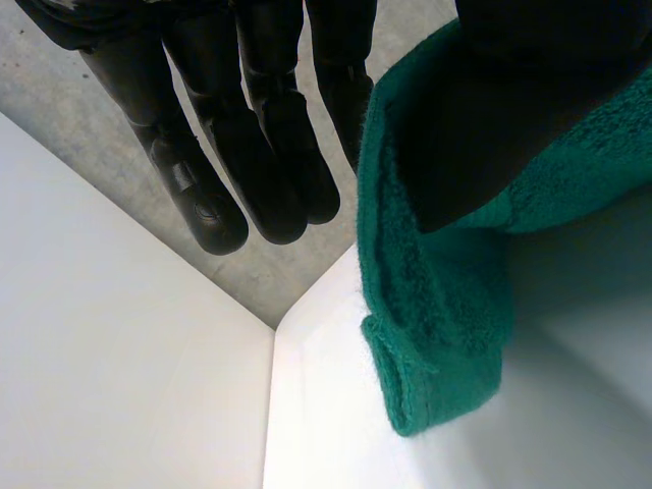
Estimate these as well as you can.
Q: How much distance separates the camera from the point at [272, 301]?
A: 70.1cm
Q: What's the distance to the point at [225, 424] from the camera position?
A: 43.0cm
Q: Of the two, the point at [36, 460] and the point at [30, 117], which is closest to the camera?
A: the point at [36, 460]
Q: What's the distance from my viewpoint to the point at [633, 420]?
A: 17.1cm
Q: Does the point at [179, 306] fall at a range of less than 78cm from the camera? Reply YES or NO.
A: YES
